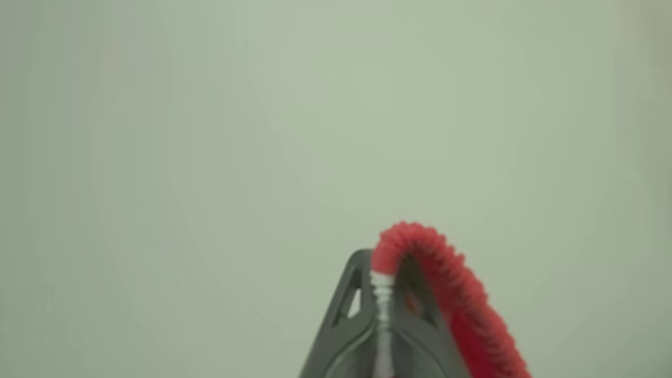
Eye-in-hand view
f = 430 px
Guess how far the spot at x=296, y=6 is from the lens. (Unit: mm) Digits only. 779
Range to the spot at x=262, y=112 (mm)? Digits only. 728
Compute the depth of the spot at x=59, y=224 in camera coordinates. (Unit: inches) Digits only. 24.6
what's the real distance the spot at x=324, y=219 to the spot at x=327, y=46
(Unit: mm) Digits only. 309
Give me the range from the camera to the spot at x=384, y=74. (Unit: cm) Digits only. 79.8
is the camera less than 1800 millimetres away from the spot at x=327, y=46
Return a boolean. True
